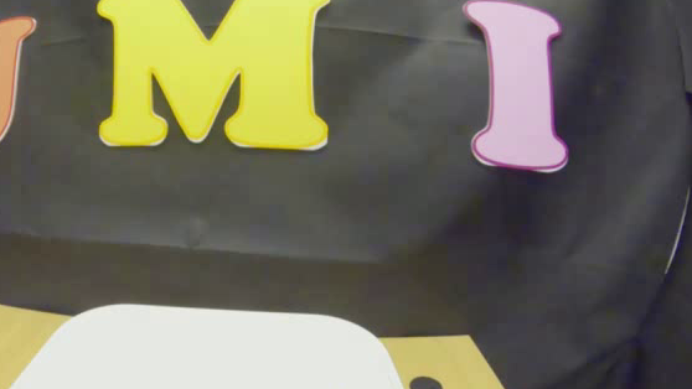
distance the surface at <388, 270> to the surface at <13, 201> - 680 mm
the surface at <470, 259> range from camera - 655 mm
the surface at <180, 295> z distance from camera - 617 mm
front-most of the surface at <550, 113>, the surface at <486, 253> - the surface at <550, 113>
the surface at <388, 270> distance from lens - 645 mm
distance from the surface at <470, 259> to the surface at <486, 253> - 32 mm
